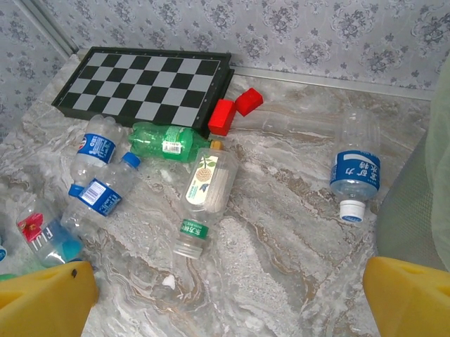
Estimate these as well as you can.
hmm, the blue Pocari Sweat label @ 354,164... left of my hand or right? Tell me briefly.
Right, I think.
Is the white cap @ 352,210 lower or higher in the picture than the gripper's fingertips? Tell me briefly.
In the picture, the white cap @ 352,210 appears higher than the gripper's fingertips.
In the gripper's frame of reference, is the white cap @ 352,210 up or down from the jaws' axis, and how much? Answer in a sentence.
The gripper's vertical error to the white cap @ 352,210, expressed in its own frame, is 12.8 centimeters down.
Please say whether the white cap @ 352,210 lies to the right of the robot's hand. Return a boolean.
True
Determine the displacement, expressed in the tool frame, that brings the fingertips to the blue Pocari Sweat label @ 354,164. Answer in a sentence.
Move the gripper 17.0 centimeters right, 7.8 centimeters down and 26.1 centimeters forward.
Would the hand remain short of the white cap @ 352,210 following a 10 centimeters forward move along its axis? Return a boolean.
True
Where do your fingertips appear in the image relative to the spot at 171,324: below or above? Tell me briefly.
The fingertips appear above the spot at 171,324 in the image.
